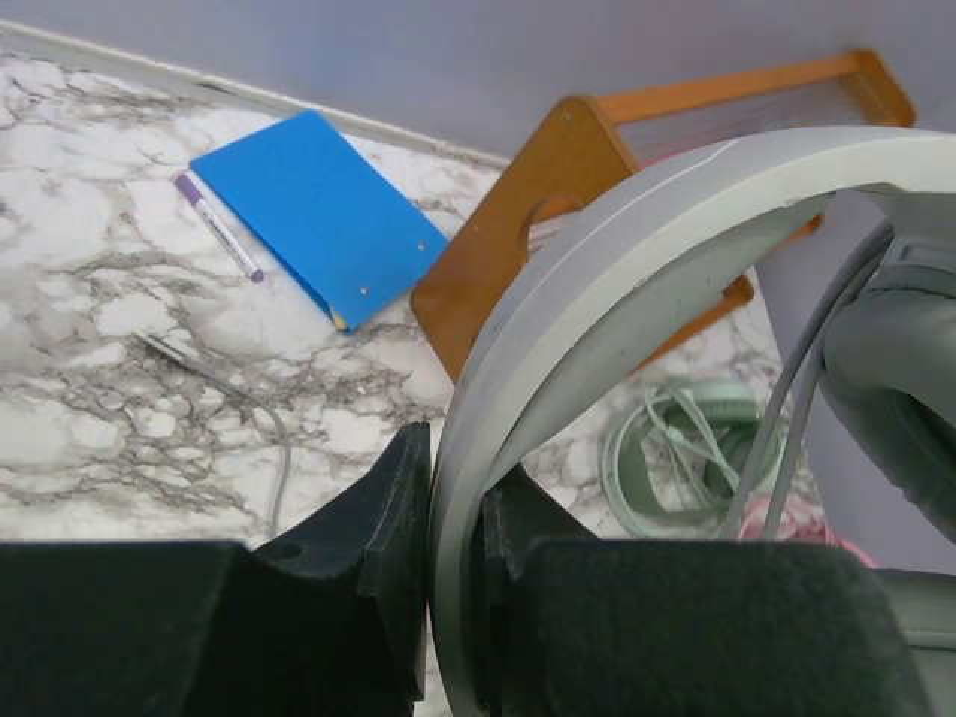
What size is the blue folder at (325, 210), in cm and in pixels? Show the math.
True size: about 22.8 cm
Endpoints: (254, 133), (402, 293)
Apparent size = sqrt((402 - 254)^2 + (293 - 133)^2) = 218 px
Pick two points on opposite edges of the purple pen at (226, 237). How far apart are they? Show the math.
True size: about 12.7 cm
Endpoints: (178, 175), (260, 281)
Apparent size = sqrt((260 - 178)^2 + (281 - 175)^2) = 134 px
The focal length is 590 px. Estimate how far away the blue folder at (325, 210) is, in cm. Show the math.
Distance from the camera = focal length * true size / apparent size = 590 * 22.8 / 218 = 61.7 cm
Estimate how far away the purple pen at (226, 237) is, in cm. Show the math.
Distance from the camera = focal length * true size / apparent size = 590 * 12.7 / 134 = 55.9 cm
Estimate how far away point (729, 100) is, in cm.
48.4
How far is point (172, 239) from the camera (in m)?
0.529
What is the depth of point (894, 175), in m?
0.099
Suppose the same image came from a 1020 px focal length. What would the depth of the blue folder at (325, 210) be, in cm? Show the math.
Distance from the camera = focal length * true size / apparent size = 1020 * 22.8 / 218 = 106.7 cm
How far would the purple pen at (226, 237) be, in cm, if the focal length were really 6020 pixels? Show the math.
Distance from the camera = focal length * true size / apparent size = 6020 * 12.7 / 134 = 570.6 cm
